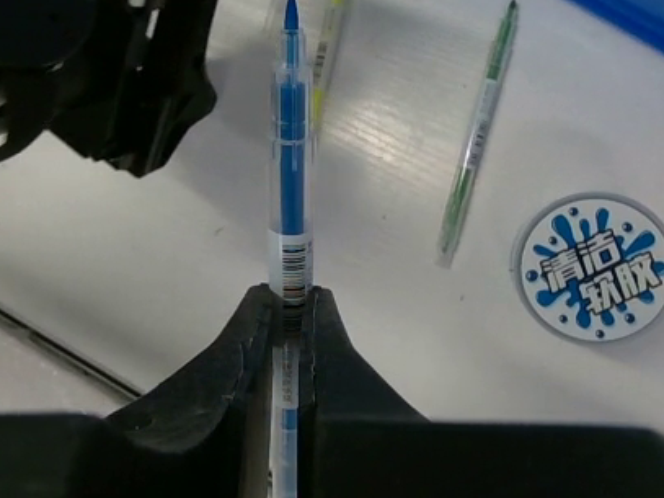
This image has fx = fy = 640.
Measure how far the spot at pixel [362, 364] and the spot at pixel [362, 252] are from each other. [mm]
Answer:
approx 259 millimeters
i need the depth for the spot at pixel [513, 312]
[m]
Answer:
I'd say 0.337 meters.
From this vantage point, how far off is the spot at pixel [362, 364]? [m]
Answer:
It's 0.098 meters away.
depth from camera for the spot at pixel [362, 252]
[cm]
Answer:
It's 35.6 centimeters away.
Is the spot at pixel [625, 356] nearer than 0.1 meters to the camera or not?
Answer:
No.
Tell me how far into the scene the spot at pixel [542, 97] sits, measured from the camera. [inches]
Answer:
Looks like 13.1 inches.
